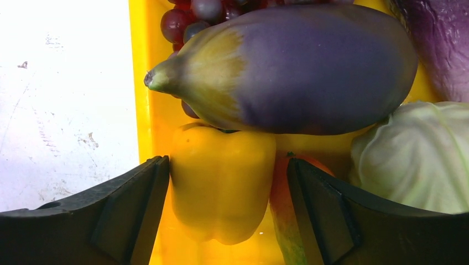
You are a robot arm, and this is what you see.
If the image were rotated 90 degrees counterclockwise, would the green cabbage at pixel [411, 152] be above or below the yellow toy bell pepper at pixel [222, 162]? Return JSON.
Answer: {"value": "above"}
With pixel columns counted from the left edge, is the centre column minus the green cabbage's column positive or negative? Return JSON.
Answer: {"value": "negative"}
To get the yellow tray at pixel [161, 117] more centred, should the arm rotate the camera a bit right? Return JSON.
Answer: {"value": "no"}
